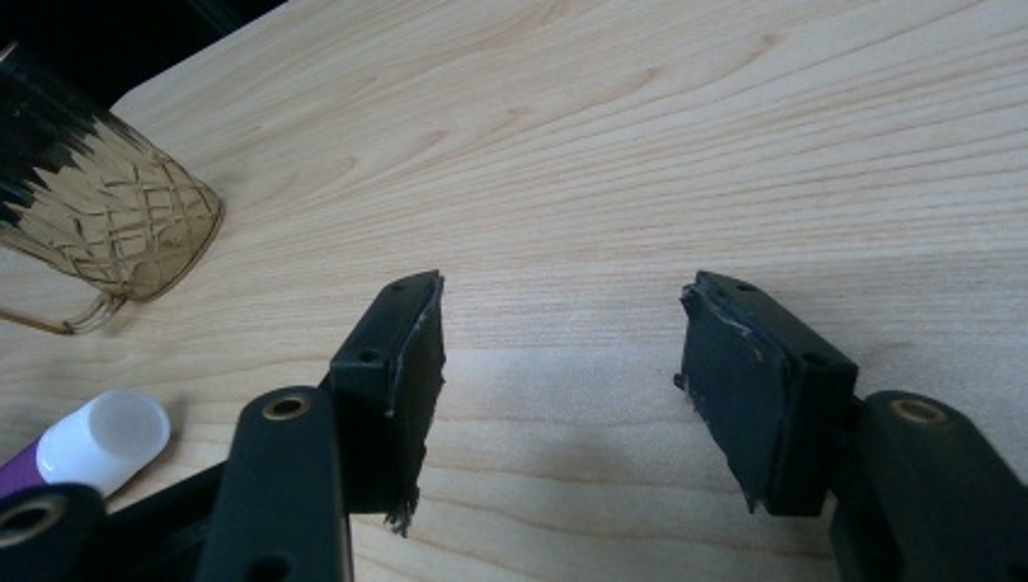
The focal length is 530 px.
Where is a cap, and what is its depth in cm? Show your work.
Location: (103, 440)
Edge pixels: (80, 408), (127, 479)
Size in pixels = sqrt((127 - 80)^2 + (479 - 408)^2) = 85 px
Physical size ≈ 2.7 cm
Distance = focal length * physical size / size in pixels = 530 * 2.7 / 85 = 16.8 cm
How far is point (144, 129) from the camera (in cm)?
46.8
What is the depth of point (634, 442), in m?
0.106
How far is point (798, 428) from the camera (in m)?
0.067
